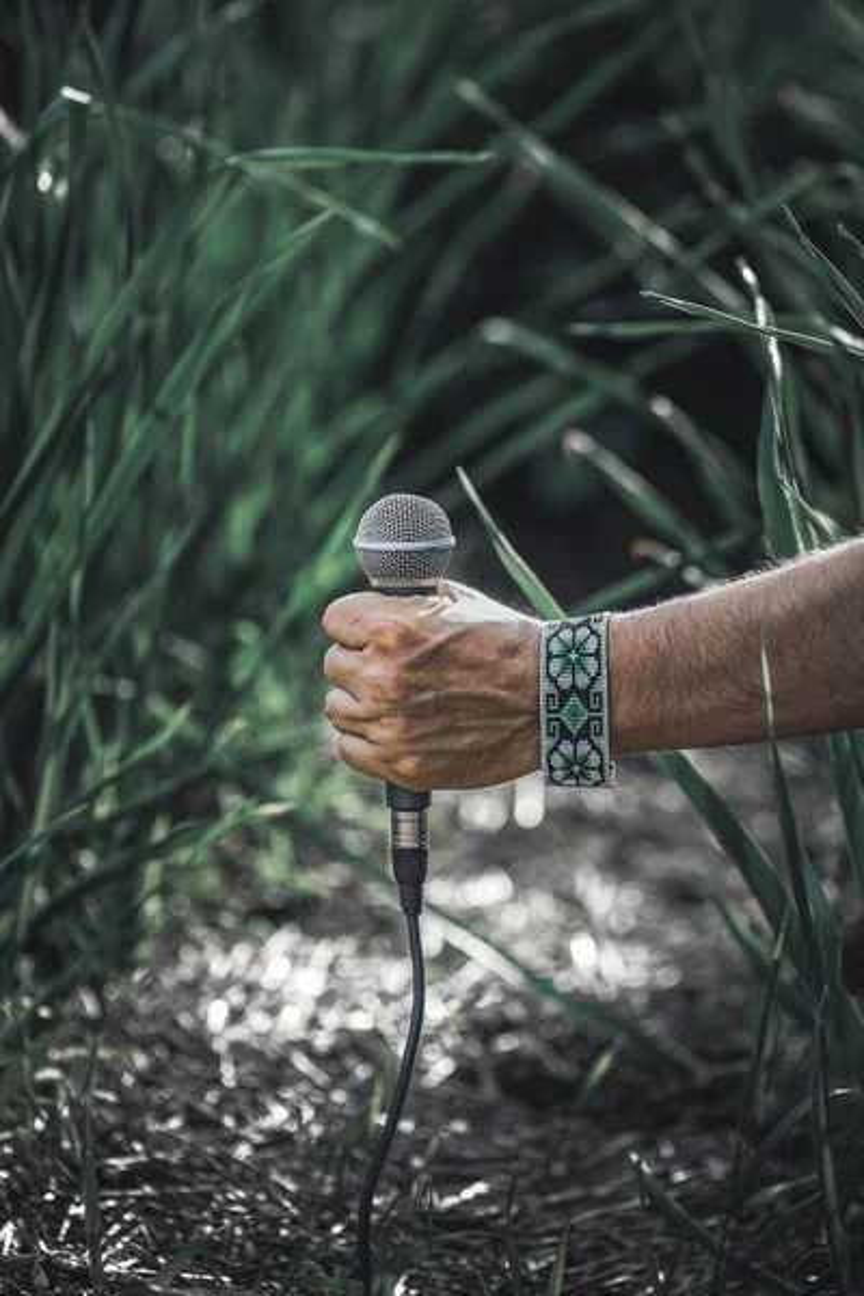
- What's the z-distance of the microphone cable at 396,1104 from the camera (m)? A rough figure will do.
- 1.39 m
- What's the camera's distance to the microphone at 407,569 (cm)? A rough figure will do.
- 137 cm
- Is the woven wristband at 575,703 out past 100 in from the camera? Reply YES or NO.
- NO
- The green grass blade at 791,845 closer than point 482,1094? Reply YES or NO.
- YES
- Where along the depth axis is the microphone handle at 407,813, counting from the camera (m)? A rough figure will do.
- 1.44 m
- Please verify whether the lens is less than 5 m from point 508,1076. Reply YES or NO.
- YES
